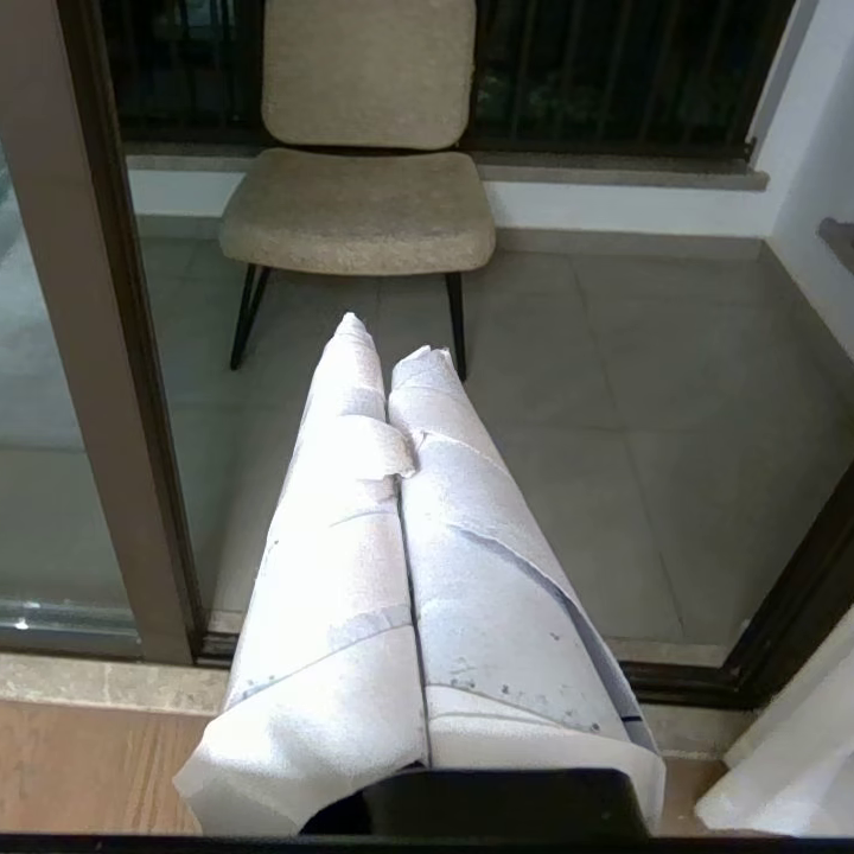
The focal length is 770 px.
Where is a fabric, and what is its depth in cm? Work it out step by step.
Position in the image: (367, 57)
Endpoints: (263, 71), (472, 75)
Size in the image = sqrt((472 - 263)**2 + (75 - 71)**2) = 209 px
Actual size ~ 53.5 cm
Depth = focal length * actual size / size in the image = 770 * 53.5 / 209 = 197.1 cm
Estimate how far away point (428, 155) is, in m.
2.03
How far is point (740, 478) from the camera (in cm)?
164.6
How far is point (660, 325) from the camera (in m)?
2.00
